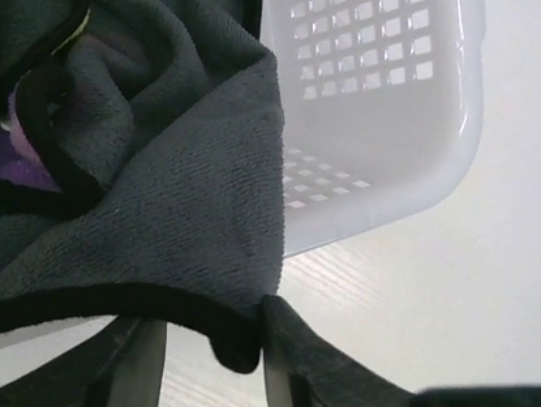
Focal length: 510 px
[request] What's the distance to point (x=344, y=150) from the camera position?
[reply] I'd estimate 25.0 cm.
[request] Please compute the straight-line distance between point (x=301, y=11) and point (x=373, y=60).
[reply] 5.2 cm
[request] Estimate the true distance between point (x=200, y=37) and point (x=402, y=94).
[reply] I get 9.7 cm.
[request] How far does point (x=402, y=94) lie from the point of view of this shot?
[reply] Roughly 23.5 cm from the viewpoint.
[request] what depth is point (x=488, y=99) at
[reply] Somewhere near 36.0 cm.
